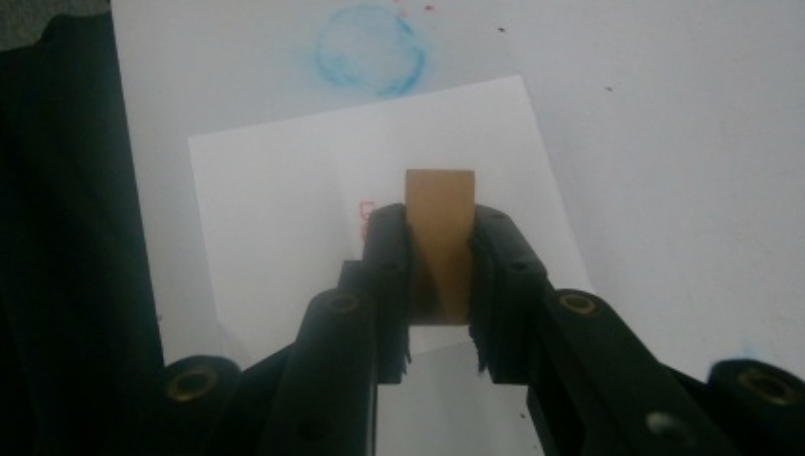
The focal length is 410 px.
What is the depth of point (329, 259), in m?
0.17
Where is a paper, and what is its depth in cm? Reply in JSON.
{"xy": [295, 175], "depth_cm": 17.1}
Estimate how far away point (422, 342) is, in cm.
16.3
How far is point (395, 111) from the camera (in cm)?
18.1
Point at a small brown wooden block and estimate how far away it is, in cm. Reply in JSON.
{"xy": [439, 190], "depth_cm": 9.3}
